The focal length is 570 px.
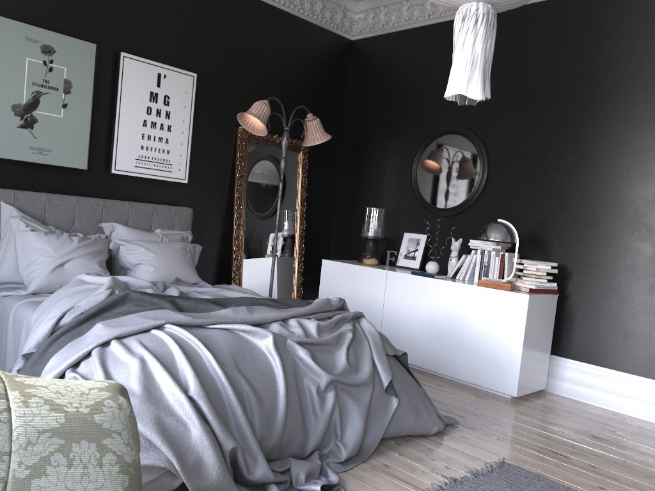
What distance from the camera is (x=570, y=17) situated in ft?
16.5

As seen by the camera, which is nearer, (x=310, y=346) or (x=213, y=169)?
(x=310, y=346)

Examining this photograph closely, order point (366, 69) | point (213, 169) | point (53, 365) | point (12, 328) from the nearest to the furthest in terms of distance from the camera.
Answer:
1. point (53, 365)
2. point (12, 328)
3. point (213, 169)
4. point (366, 69)

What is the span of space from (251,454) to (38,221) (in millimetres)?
2952

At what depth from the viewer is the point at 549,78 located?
5.16 m

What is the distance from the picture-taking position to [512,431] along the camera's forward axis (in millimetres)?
3903

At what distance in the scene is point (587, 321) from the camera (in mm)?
4856

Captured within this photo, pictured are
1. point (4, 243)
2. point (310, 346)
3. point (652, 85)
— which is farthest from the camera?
point (652, 85)

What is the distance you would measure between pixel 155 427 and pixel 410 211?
14.3 feet

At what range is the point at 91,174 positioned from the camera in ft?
16.1

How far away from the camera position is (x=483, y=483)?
9.92ft

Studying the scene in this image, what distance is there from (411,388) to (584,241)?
2318 mm

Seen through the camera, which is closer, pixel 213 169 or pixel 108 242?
pixel 108 242

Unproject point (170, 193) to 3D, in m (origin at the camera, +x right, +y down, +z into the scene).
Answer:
(-1.51, -0.61, 5.45)

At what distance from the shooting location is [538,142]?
5.21 metres

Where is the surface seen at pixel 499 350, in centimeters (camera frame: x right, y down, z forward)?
(143, 78, 471)

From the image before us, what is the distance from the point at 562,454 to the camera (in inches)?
140

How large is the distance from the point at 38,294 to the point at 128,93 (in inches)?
79.1

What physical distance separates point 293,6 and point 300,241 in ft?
8.42

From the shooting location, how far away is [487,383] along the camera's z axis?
4.78 meters

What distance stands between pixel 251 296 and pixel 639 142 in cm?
336

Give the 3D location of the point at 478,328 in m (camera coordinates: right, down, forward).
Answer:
(1.30, 0.62, 4.86)

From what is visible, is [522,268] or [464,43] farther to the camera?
[522,268]
